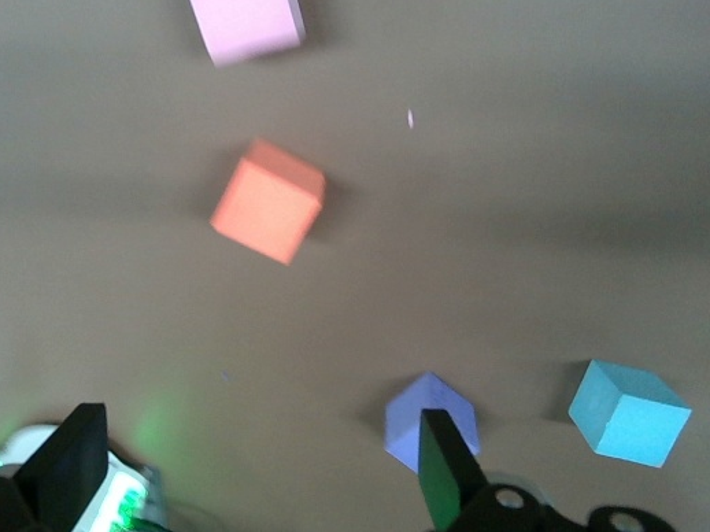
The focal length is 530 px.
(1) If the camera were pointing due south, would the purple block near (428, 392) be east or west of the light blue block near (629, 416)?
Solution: East
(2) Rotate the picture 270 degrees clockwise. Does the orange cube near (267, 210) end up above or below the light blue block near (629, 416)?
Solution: Below
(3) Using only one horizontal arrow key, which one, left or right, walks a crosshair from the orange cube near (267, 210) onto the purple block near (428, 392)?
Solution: Right
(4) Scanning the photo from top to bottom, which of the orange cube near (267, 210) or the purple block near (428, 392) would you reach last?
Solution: The purple block
